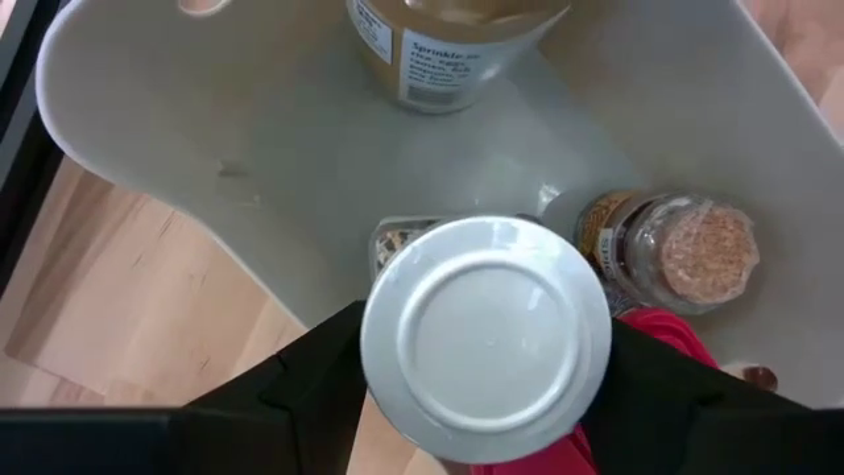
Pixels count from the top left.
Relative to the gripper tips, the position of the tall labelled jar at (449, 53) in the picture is higher.
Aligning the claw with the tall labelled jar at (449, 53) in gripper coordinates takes 0.2in left and 2.5in up.
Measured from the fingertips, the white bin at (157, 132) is 3.8in away.
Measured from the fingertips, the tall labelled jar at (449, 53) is 2.5in away.
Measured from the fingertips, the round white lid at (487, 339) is 1.5in away.
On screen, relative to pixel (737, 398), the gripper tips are higher.
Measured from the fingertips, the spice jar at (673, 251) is 2.5in away.
